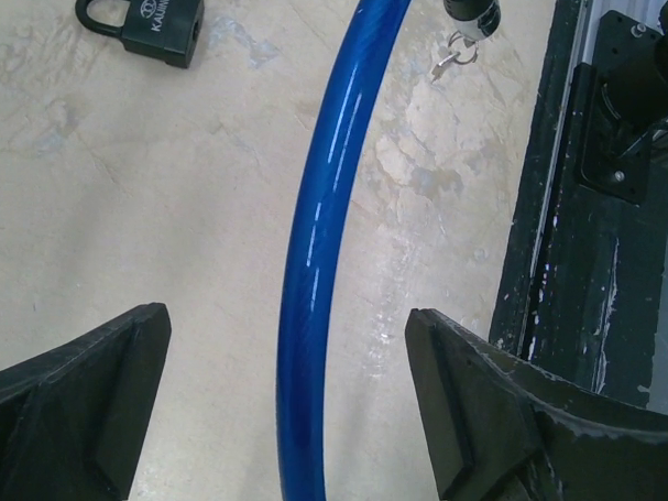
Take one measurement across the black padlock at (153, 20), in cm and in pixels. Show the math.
Physical span ~ 9.3 cm
Opposite edges: (76, 2), (199, 32)
Span in pixels = sqrt((199 - 76)**2 + (32 - 2)**2) = 127 px
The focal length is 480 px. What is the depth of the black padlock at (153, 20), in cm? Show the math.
Depth = focal length * physical span / span in pixels = 480 * 9.3 / 127 = 35.1 cm
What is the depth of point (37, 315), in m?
0.30
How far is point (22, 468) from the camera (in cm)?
7.2
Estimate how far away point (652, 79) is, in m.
0.40
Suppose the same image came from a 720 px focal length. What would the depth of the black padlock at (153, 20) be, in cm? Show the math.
Depth = focal length * physical span / span in pixels = 720 * 9.3 / 127 = 52.7 cm
